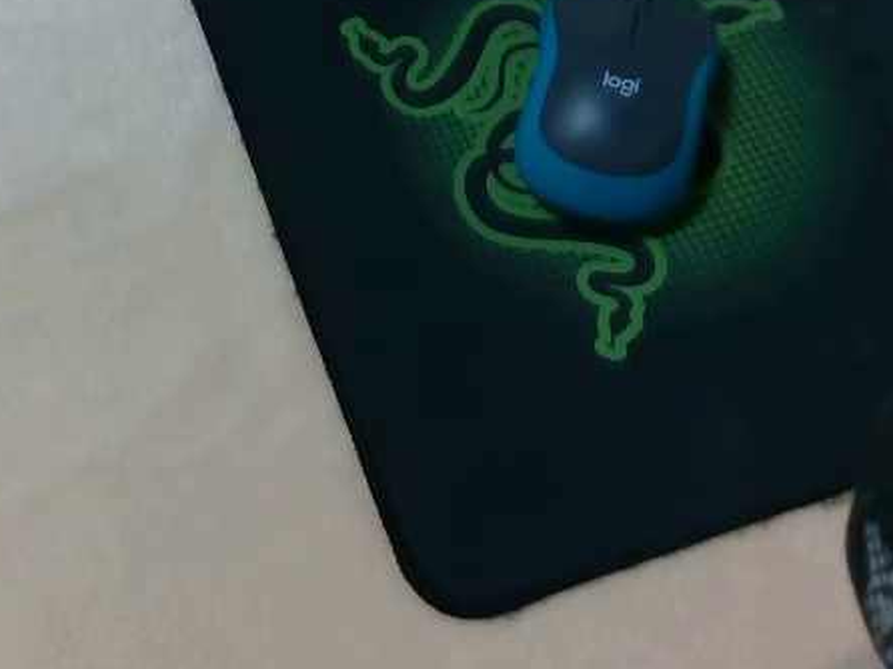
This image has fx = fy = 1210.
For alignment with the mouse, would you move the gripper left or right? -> right
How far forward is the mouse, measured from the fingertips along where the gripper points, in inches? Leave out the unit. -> 9.8
